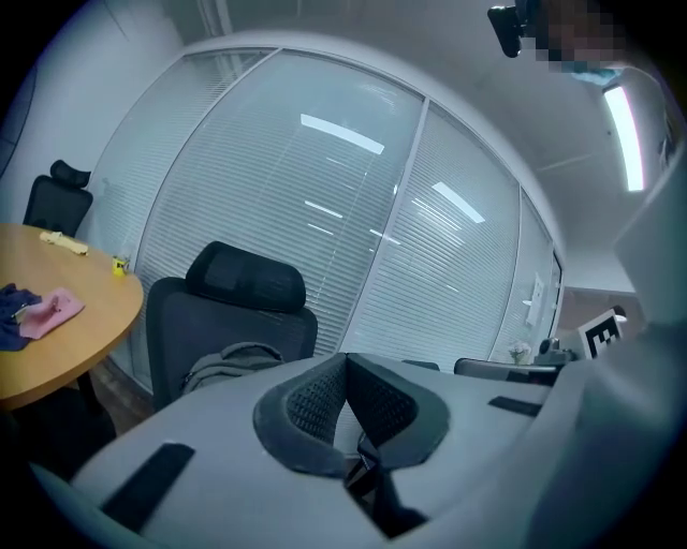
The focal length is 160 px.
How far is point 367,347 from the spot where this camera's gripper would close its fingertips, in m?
0.655

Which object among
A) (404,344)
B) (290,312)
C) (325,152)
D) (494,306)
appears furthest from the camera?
(494,306)

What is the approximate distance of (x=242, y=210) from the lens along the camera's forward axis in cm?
56.2

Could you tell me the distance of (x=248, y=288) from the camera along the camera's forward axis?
437mm

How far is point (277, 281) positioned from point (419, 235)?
2.118ft

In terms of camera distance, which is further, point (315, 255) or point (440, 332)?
point (440, 332)

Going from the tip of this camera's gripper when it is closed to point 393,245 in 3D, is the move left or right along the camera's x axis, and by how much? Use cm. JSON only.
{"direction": "right", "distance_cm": 20.8}

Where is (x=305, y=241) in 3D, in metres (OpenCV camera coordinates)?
(-0.154, -0.125, 0.621)

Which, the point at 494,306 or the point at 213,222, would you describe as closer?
the point at 213,222

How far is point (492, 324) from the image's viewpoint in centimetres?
88.1

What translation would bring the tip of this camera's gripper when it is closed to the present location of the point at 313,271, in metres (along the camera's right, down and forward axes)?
(-0.129, -0.060, 0.524)

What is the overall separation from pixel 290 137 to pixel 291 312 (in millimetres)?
748

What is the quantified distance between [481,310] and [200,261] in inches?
53.87

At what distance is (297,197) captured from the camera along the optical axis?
60.6 centimetres

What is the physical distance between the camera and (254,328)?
44.2 centimetres

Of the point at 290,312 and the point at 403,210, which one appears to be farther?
the point at 403,210

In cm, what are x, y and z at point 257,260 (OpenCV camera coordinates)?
(-28.0, -4.3, 48.1)

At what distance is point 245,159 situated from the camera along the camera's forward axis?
54.6cm

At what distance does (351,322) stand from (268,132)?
92.4 centimetres

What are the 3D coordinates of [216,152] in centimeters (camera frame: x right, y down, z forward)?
(-57.6, -54.5, 51.1)

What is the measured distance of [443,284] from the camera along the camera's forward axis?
764 mm

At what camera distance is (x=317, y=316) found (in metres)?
0.644

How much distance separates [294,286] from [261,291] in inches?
4.23

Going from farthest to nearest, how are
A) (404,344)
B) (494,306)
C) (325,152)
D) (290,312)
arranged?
1. (494,306)
2. (404,344)
3. (325,152)
4. (290,312)

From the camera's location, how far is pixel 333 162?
2.051ft

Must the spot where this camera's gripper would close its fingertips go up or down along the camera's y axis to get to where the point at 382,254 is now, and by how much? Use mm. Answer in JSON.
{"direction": "up", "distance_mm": 132}

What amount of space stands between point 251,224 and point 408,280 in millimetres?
713
